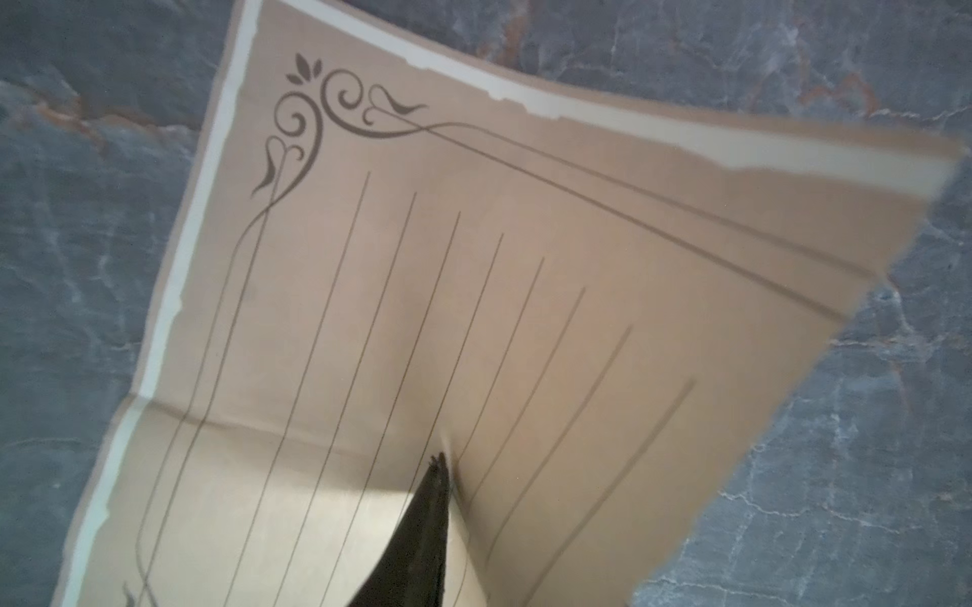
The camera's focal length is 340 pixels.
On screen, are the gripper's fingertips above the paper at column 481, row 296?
no
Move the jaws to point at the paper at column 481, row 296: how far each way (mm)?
left 1 millimetre / up 46 millimetres
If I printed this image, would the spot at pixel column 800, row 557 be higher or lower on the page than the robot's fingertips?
lower
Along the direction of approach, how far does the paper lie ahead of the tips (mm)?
17 millimetres
